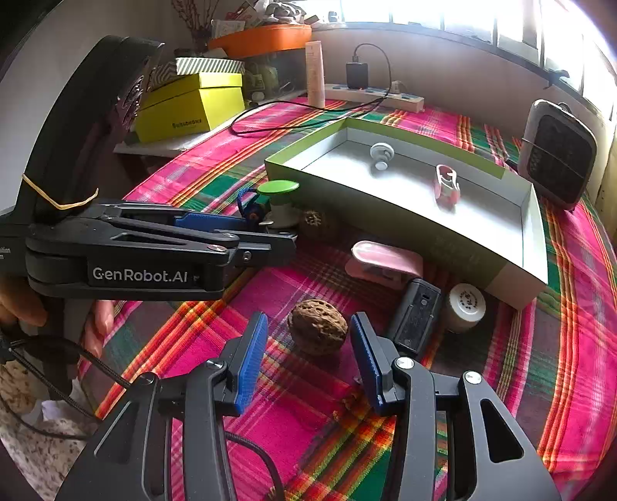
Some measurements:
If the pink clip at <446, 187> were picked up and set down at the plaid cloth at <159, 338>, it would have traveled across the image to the left.
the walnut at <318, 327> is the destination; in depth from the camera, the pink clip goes closer
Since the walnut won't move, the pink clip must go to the left in the image to meet it.
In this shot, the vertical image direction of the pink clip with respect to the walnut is up.
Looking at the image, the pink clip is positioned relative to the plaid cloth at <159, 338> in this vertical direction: up.
